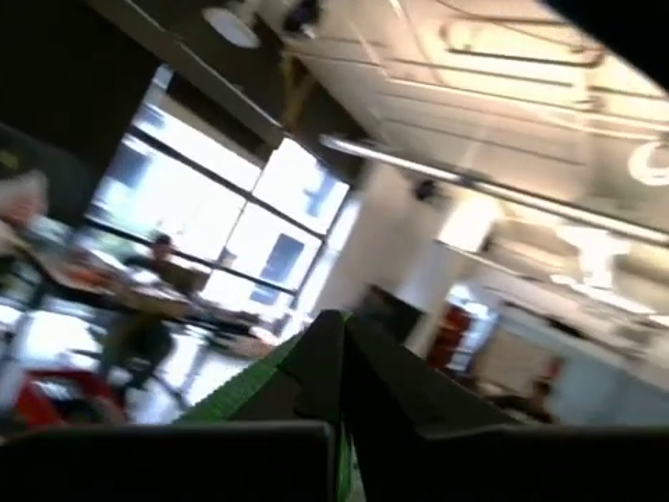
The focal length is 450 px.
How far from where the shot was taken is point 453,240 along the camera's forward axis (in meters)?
5.020

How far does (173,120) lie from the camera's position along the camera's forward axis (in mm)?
3778

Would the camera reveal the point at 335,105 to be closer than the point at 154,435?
No

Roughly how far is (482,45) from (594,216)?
171.8cm

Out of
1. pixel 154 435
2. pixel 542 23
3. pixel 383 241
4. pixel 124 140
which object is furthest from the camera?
pixel 383 241

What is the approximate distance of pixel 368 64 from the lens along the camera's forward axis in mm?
3833

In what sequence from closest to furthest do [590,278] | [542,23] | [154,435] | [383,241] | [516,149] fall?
1. [154,435]
2. [542,23]
3. [516,149]
4. [590,278]
5. [383,241]

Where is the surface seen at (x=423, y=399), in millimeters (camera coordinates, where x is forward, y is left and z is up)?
(66, -13, -21)

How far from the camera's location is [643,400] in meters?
4.130

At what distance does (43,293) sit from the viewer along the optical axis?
8.172 feet

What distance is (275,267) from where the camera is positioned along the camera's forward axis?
4.932 m

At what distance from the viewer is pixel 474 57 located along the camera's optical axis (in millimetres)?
3179

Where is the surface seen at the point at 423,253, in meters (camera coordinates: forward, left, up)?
(5.063, -0.965, -0.024)

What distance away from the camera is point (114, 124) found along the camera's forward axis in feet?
10.992

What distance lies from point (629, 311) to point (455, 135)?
2273mm

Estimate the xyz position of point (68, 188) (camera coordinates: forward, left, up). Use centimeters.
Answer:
(319.3, 197.5, 46.2)

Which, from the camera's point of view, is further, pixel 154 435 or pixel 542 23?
pixel 542 23

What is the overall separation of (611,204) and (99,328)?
13.524 feet

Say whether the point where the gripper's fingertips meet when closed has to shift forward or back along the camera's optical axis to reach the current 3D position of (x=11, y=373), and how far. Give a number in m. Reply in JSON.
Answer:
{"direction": "forward", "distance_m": 2.366}

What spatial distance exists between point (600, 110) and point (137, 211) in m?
3.525

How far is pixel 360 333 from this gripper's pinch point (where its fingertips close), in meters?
0.018

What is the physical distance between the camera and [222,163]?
421.1cm

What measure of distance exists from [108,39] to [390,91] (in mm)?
2327

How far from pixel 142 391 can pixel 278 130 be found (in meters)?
2.689

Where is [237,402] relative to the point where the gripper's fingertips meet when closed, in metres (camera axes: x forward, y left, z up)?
(-0.047, 0.016, -0.002)

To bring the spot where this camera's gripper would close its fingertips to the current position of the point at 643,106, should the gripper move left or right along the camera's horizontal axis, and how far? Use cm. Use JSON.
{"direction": "right", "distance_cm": 187.5}

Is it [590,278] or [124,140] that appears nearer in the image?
[124,140]
